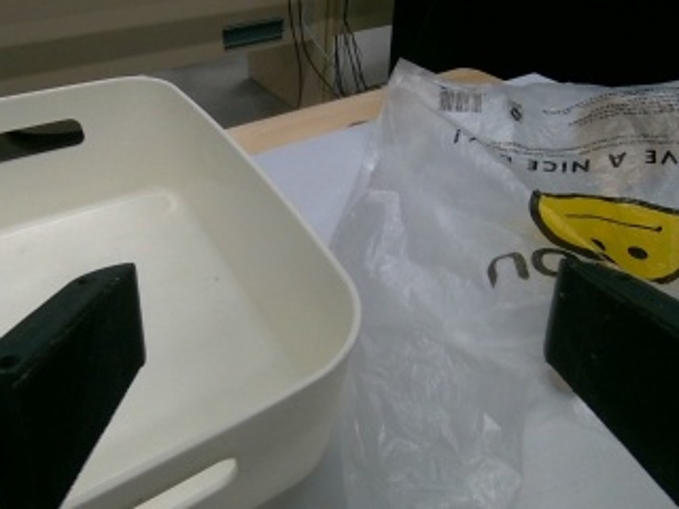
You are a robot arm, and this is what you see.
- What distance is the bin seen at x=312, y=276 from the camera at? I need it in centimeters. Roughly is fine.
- 20 cm
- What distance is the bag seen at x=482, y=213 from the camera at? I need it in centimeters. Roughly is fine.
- 36 cm
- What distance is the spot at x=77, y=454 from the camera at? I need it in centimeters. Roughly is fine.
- 7 cm
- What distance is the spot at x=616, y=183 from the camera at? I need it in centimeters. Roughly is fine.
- 38 cm
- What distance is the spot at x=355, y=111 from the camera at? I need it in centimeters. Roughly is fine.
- 55 cm
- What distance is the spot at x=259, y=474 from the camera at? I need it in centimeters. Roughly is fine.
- 17 cm
